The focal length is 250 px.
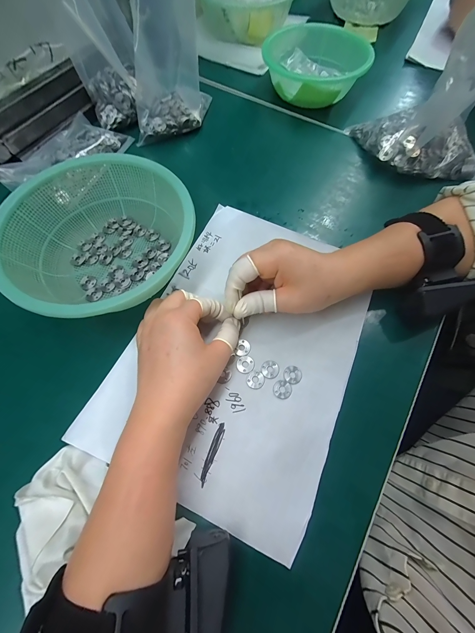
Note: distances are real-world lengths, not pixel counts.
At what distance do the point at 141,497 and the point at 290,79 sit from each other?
52.0 centimetres

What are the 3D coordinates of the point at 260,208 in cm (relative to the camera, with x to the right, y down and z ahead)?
(3.0, -14.0, 32.5)

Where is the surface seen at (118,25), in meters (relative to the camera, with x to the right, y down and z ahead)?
(-0.156, -0.384, 0.332)

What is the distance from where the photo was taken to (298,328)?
260 mm

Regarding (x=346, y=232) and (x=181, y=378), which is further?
(x=346, y=232)

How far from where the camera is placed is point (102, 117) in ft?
1.195

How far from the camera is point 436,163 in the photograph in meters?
0.325

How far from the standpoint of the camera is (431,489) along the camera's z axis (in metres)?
0.258

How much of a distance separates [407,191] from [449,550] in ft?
1.288

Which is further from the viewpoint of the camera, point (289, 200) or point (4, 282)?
point (289, 200)

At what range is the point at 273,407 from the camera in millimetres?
229

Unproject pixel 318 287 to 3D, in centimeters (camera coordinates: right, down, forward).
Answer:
(6.9, -2.5, 21.6)

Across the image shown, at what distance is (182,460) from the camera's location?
0.700ft

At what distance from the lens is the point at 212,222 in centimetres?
31.2

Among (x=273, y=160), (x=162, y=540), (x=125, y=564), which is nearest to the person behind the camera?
(x=125, y=564)

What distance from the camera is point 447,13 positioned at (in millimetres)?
482

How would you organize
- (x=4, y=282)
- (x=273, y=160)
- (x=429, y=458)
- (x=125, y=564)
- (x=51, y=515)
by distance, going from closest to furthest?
1. (x=125, y=564)
2. (x=51, y=515)
3. (x=4, y=282)
4. (x=429, y=458)
5. (x=273, y=160)

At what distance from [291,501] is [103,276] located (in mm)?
285

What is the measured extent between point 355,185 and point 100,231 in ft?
1.103

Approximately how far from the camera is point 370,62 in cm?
36.4

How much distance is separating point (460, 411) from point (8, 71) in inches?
27.96

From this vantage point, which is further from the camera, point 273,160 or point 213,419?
point 273,160

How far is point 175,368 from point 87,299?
0.511 feet
